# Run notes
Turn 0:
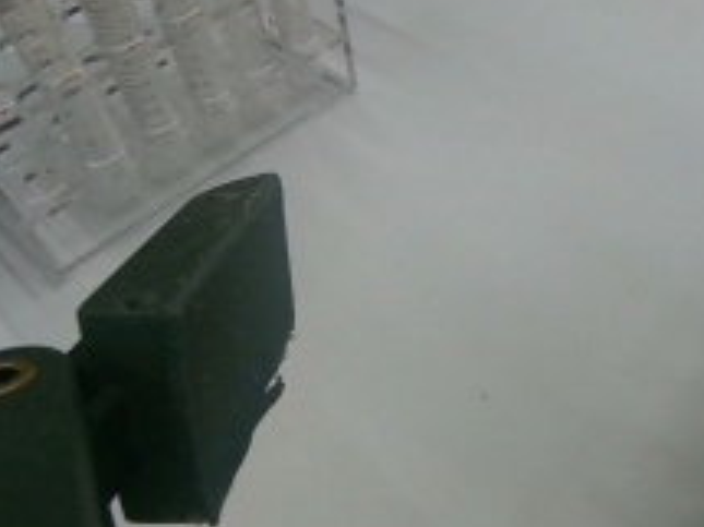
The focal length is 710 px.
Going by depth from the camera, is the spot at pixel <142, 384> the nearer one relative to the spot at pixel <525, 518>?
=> Yes.
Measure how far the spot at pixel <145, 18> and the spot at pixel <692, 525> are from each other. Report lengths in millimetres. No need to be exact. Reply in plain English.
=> My estimate is 253 millimetres.
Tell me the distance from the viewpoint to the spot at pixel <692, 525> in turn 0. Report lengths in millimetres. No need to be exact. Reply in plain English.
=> I'd say 190 millimetres.
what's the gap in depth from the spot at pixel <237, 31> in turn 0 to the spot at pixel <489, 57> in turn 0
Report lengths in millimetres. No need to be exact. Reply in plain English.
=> Around 55 millimetres, I think.
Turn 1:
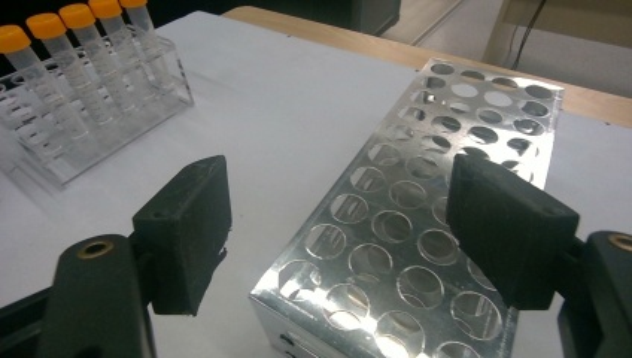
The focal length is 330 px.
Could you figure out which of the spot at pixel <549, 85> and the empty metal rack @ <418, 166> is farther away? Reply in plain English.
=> The farther one is the spot at pixel <549, 85>.
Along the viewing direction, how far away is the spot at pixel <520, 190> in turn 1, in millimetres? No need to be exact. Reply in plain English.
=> Around 76 millimetres.
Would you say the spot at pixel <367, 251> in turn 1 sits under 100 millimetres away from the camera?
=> No.
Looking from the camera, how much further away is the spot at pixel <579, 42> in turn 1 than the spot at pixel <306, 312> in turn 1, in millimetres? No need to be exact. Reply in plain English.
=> Around 1764 millimetres deeper.
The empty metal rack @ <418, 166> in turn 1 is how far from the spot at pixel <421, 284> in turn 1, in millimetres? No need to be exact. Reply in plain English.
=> Roughly 73 millimetres.
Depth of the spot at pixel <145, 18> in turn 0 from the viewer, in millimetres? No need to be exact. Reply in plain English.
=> Around 276 millimetres.
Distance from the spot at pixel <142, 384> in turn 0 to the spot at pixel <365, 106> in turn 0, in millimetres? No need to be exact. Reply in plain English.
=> That's roughly 272 millimetres.
